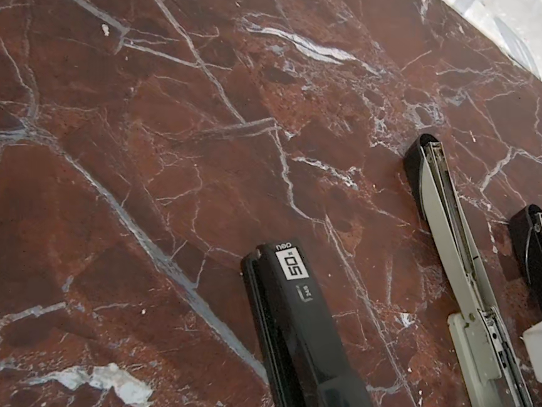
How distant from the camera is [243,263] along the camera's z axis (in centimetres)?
27.3

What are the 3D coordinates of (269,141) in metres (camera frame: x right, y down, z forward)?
(0.001, -0.043, 0.320)

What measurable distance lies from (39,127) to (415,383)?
11.04 inches

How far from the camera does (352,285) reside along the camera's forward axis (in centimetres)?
29.4

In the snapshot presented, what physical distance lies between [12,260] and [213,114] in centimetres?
14.4

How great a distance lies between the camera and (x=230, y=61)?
1.108 feet

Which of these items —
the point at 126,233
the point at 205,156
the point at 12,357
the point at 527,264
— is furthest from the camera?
the point at 527,264

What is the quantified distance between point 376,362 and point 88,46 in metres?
0.27

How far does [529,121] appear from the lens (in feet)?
1.44

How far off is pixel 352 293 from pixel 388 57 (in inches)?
8.98

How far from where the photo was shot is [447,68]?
1.393ft

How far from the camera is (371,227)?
0.32 m

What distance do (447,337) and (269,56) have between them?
25.1cm

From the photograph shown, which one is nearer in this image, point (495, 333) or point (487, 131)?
point (495, 333)

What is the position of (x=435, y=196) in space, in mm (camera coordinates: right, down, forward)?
(132, -5, 321)

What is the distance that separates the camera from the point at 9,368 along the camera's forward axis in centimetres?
22.5

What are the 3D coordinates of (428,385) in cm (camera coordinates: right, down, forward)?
(11.1, 12.0, 28.0)

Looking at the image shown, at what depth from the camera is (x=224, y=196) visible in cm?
29.2

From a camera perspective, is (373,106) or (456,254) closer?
(456,254)

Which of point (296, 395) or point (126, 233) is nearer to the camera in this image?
point (296, 395)

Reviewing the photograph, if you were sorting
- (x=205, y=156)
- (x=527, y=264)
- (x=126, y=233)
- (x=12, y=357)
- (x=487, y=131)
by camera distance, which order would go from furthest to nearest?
(x=487, y=131), (x=527, y=264), (x=205, y=156), (x=126, y=233), (x=12, y=357)

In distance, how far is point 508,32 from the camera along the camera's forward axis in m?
0.49

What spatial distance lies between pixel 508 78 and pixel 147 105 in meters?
0.40
